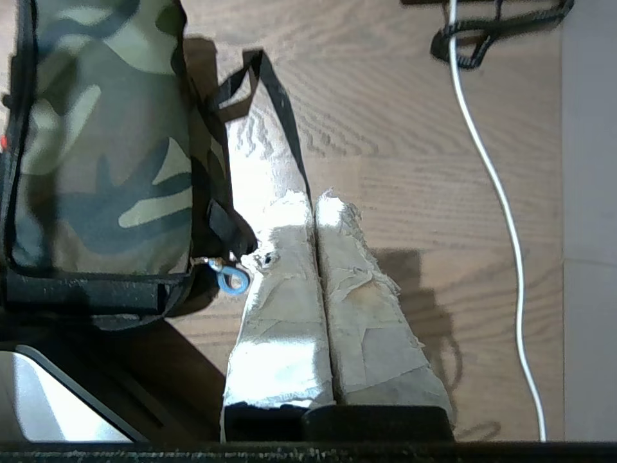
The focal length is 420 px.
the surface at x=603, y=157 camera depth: 0.513m.
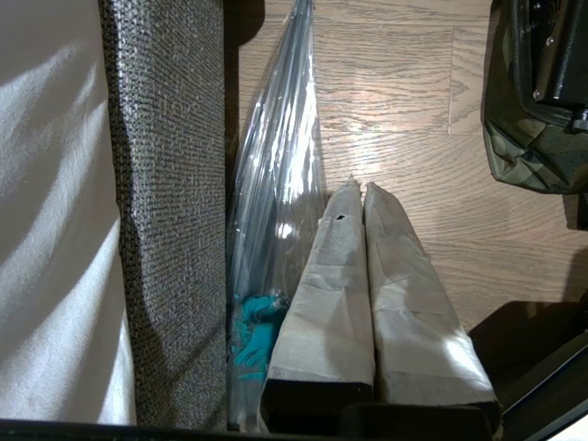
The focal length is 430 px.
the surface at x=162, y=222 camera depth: 0.286m.
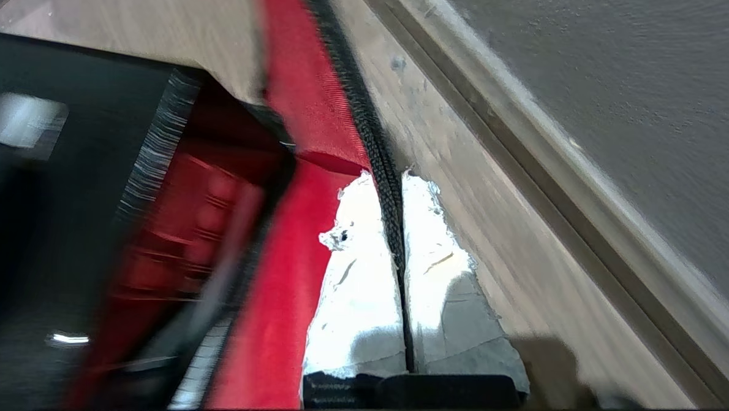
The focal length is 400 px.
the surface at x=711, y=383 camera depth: 0.184m.
